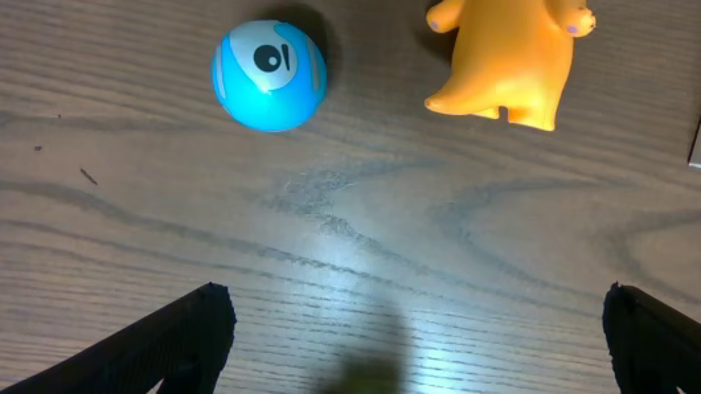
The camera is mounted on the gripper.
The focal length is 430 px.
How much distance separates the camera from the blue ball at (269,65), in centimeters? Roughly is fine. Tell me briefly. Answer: The blue ball at (269,65) sits 20 cm from the camera.
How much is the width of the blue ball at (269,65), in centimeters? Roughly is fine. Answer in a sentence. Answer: Side to side, the width of the blue ball at (269,65) is about 6 cm.
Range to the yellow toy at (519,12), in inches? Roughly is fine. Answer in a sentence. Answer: The yellow toy at (519,12) appears at a camera distance of 8 in.
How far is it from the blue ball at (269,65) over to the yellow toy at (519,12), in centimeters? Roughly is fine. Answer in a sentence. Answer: The vector from the blue ball at (269,65) to the yellow toy at (519,12) has a length of 12 cm.
